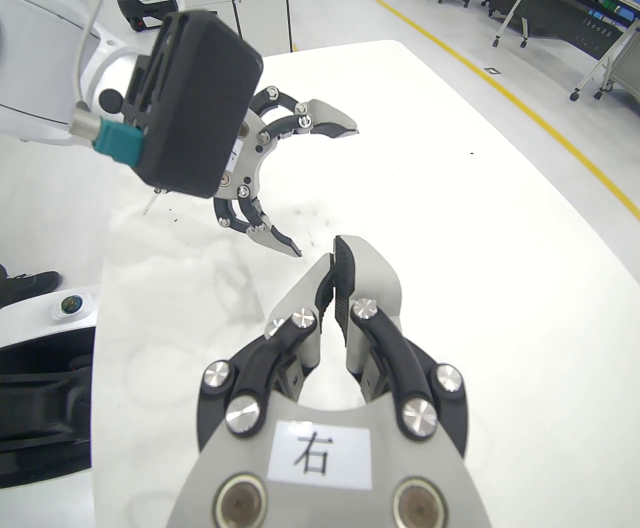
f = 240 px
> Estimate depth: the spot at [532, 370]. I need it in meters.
About 0.199 meters
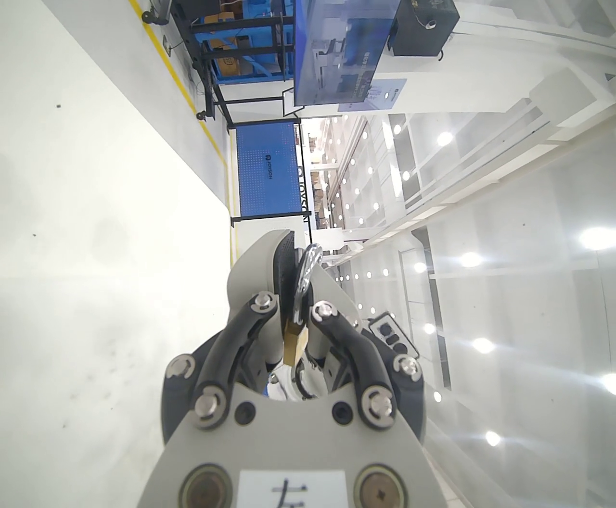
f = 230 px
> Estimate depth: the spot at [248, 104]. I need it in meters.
About 3.265 meters
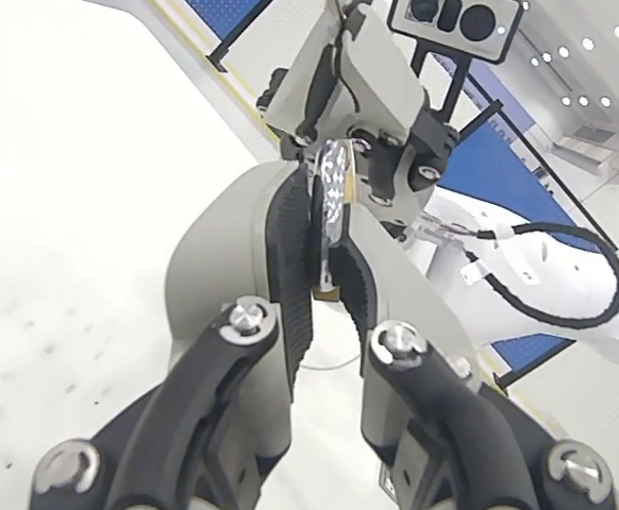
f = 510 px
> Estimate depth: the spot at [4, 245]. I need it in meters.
About 0.310 meters
